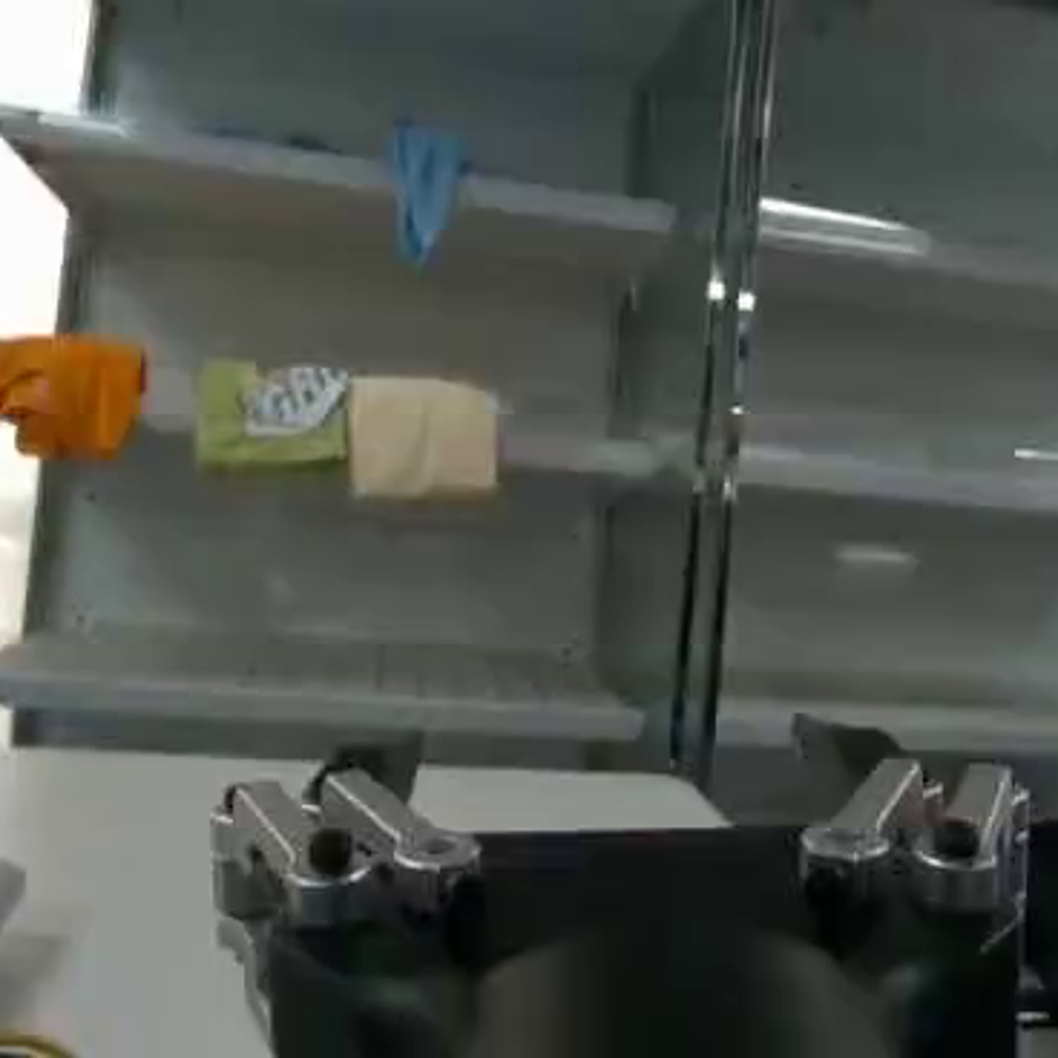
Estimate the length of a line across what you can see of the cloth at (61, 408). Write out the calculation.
Actual size ≈ 14.6 cm
Edge pixels: (61, 337), (61, 455)
Size in the image = 455 - 337 = 118 px
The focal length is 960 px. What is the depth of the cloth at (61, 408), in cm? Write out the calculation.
Distance = focal length * actual size / size in the image = 960 * 14.6 / 118 = 118.8 cm
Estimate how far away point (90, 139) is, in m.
1.197
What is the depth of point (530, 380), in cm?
164.3
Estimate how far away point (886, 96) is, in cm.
136.3
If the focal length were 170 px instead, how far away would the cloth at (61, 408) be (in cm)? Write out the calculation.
Distance = focal length * actual size / size in the image = 170 * 14.6 / 118 = 21.0 cm
